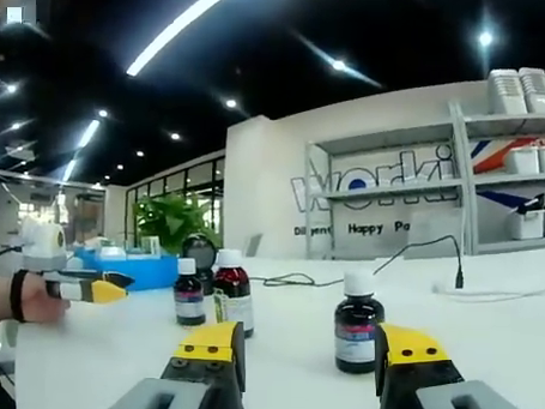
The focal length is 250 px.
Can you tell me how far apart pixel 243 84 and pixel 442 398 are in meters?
3.47

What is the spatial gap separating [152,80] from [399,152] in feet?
10.64

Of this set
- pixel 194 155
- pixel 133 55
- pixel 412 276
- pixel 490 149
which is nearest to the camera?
pixel 412 276

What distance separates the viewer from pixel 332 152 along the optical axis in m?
2.84

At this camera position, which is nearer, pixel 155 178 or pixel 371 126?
pixel 371 126

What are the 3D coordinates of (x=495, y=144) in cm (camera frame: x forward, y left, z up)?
(177.4, -220.6, 62.9)

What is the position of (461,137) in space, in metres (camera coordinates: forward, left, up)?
(1.563, -1.484, 0.553)

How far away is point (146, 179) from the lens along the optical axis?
6.55 metres

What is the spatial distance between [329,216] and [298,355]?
271.8cm

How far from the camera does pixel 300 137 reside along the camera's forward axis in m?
3.30

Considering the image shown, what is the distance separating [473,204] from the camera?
1493mm

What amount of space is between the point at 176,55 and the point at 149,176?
15.582ft

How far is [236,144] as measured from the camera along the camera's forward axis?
3.73 meters

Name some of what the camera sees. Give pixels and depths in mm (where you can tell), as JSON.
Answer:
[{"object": "black cable", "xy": [459, 280]}, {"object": "small bottle", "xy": [358, 323], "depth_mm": 195}]

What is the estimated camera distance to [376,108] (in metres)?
2.67

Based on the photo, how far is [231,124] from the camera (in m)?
4.13

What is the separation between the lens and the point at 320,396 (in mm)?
161

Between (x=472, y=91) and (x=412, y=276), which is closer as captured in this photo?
(x=412, y=276)
